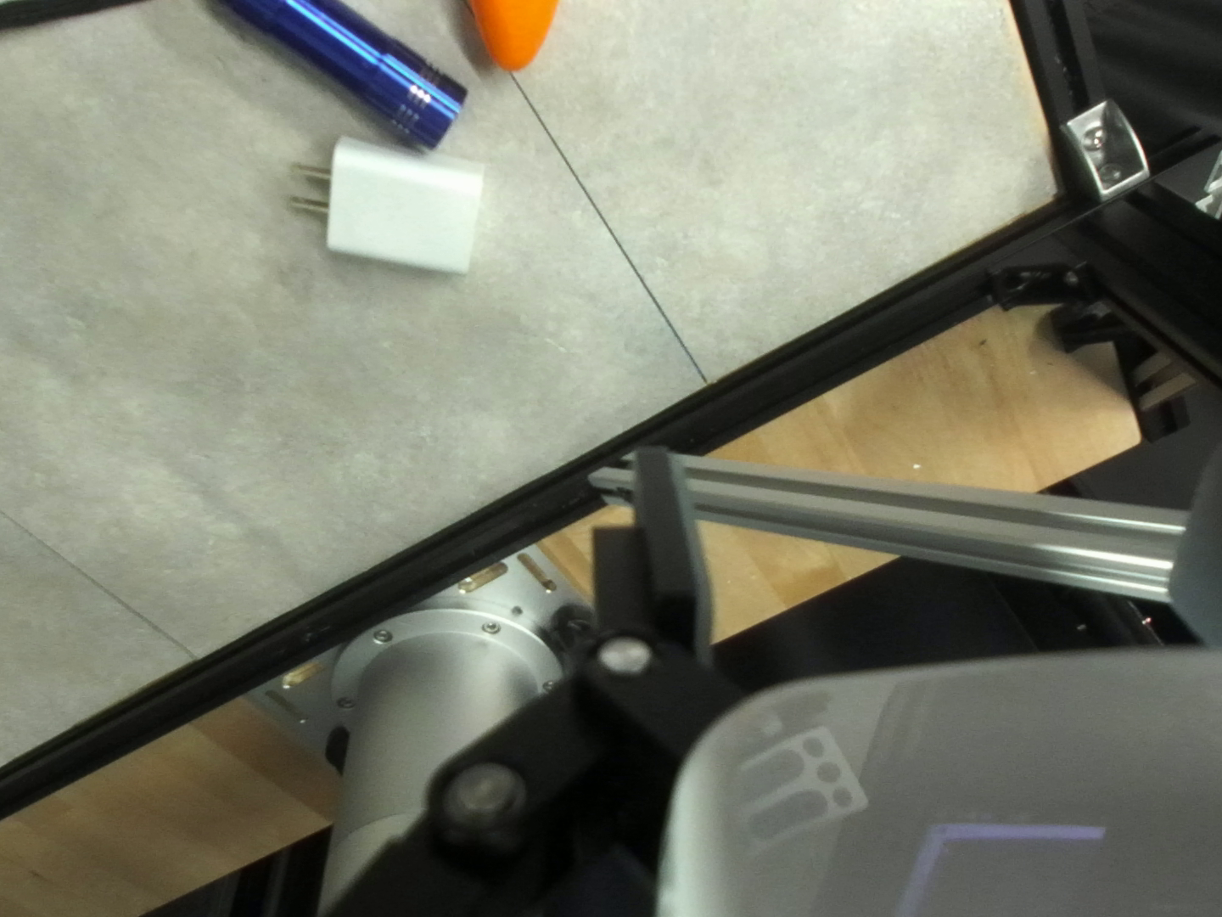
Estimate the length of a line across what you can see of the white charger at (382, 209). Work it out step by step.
Real size ≈ 3.8 cm
Endpoints: (374, 257), (393, 150)
Size in pixels = √((393 − 374)² + (257 − 150)²) = 109 px
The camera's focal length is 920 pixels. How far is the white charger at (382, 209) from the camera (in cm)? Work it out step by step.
Distance = focal length × real size / size in pixels = 920 × 3.8 / 109 = 32.1 cm
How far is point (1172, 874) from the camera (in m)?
0.064
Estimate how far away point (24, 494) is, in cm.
41.2
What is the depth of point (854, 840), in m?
0.069
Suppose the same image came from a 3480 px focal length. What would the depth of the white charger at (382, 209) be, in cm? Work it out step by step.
Distance = focal length × real size / size in pixels = 3480 × 3.8 / 109 = 121.3 cm
